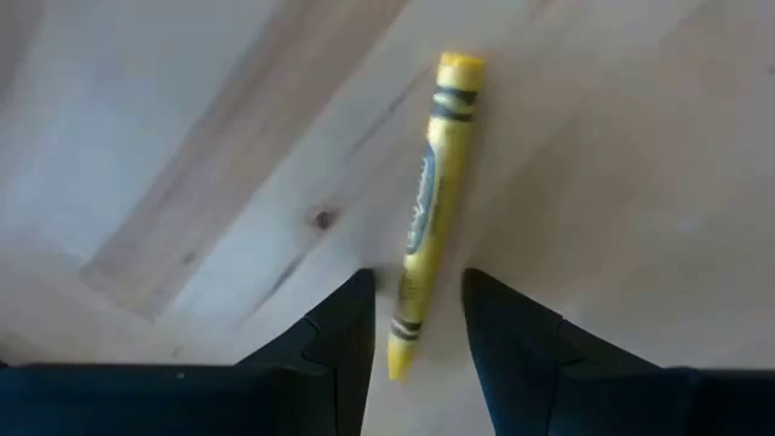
How far is the yellow crayon @ column 426, row 207 from the end of the gripper fingers? Reply in plain English.
2.8 cm.
